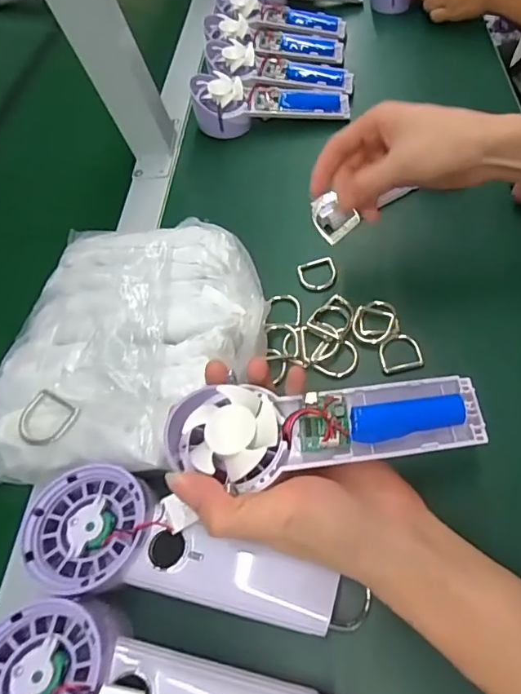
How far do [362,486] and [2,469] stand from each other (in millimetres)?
239

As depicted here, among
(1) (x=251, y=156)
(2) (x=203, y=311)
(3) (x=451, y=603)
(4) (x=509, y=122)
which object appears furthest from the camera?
(1) (x=251, y=156)

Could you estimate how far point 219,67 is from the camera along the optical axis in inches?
20.49

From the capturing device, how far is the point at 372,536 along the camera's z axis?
0.850 feet

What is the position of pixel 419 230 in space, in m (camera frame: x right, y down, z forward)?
(0.160, -0.120, 0.430)

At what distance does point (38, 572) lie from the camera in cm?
30.7

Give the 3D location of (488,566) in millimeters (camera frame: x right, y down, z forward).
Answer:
(129, 115, 262)

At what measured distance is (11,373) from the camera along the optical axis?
39.0cm

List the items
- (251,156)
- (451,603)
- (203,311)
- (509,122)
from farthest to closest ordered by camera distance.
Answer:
1. (251,156)
2. (203,311)
3. (509,122)
4. (451,603)

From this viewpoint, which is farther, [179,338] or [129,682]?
[179,338]

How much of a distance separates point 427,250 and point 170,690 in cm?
36.1

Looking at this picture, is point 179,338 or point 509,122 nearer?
point 509,122

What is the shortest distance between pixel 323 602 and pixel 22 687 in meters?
0.148

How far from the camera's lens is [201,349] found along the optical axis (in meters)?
0.361

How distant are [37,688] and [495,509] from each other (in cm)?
28.3

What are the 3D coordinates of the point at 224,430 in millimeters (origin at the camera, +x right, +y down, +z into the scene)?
(-12, 38, 272)

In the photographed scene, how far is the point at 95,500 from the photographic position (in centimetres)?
32.4

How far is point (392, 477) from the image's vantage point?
0.932 ft

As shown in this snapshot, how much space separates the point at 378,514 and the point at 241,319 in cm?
17.0

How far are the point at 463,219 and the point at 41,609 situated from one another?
0.404 meters

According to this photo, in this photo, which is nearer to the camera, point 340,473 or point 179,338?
point 340,473

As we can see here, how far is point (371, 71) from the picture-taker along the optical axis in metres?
0.594

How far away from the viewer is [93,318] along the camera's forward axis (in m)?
0.402
